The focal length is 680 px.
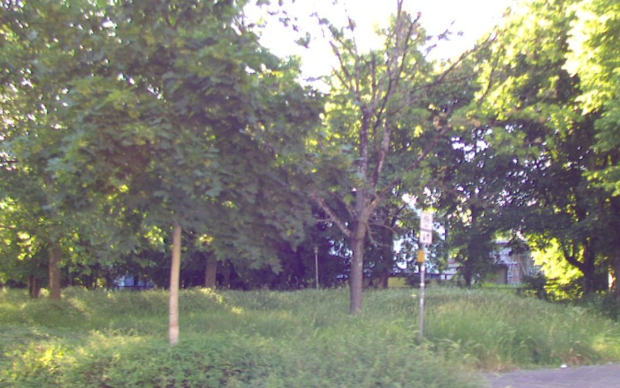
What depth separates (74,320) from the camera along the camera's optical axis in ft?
63.1

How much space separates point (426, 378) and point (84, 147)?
454 cm

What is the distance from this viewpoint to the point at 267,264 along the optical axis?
9.31 m

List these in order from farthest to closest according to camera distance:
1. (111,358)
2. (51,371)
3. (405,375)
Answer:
1. (51,371)
2. (111,358)
3. (405,375)

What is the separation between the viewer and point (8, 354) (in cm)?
1047

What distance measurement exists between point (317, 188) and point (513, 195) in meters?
25.8

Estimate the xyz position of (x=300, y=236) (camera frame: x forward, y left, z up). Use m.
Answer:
(9.56, 0.14, -0.58)

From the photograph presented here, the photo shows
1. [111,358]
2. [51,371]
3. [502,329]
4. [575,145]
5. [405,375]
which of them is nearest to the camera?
[405,375]

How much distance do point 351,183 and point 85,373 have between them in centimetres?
446

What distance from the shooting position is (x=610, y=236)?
23786mm

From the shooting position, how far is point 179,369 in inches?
299

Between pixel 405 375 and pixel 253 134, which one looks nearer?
pixel 405 375

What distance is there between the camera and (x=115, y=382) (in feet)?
25.2

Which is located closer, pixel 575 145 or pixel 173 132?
pixel 173 132

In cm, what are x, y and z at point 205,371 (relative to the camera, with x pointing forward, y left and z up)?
(781, 122, -202)

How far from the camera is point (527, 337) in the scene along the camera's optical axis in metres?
12.1

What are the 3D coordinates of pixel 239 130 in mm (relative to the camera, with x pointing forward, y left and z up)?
(9099, 919, 794)

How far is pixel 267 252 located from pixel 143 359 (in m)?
2.29

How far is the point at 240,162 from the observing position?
359 inches

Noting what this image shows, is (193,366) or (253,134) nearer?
(193,366)

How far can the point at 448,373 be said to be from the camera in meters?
6.58

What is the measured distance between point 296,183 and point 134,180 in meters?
2.24

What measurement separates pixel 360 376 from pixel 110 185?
14.5 feet
